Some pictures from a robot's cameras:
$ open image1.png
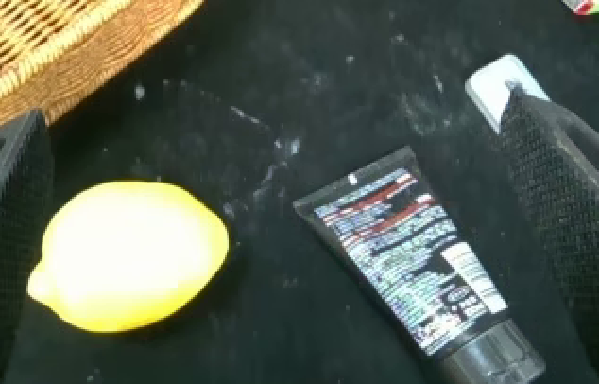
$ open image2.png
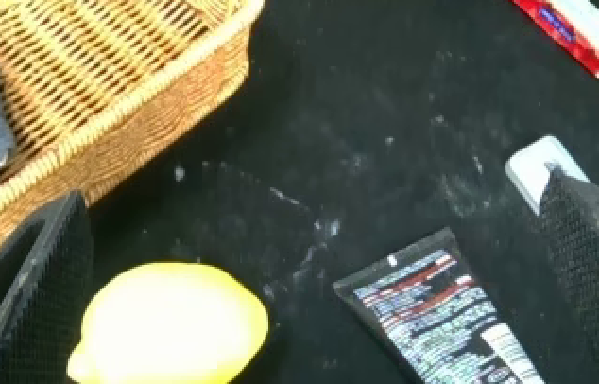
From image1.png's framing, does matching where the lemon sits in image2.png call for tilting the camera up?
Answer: Yes
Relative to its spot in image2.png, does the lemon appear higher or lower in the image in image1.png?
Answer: Higher
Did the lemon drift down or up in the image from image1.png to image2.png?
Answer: Down
